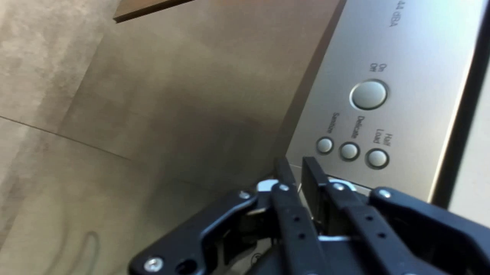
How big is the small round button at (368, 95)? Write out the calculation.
Physical size ≈ 2.2 cm
Opposite edges: (351, 95), (386, 95)
Size in pixels = 386 - 351 = 35 px
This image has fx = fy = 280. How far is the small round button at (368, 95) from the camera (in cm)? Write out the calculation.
Distance from the camera = focal length * physical size / size in pixels = 280 * 2.2 / 35 = 17.6 cm
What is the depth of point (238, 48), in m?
0.33
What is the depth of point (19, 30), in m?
0.62
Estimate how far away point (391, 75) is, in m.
0.18
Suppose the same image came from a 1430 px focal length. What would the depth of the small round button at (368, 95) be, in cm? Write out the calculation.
Distance from the camera = focal length * physical size / size in pixels = 1430 * 2.2 / 35 = 89.9 cm
